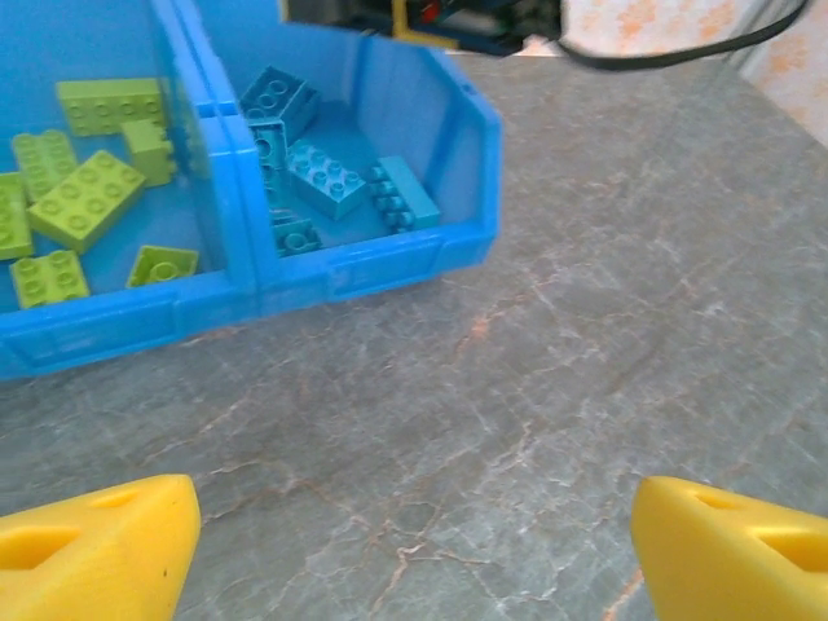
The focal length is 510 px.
Moving the blue brick seen at (277, 96) over to the light blue lego seen at (409, 210) requires a horizontal shift in the frame to the right.
The vertical direction in the picture that takes the light blue lego seen at (409, 210) to the blue brick seen at (277, 96) is up.
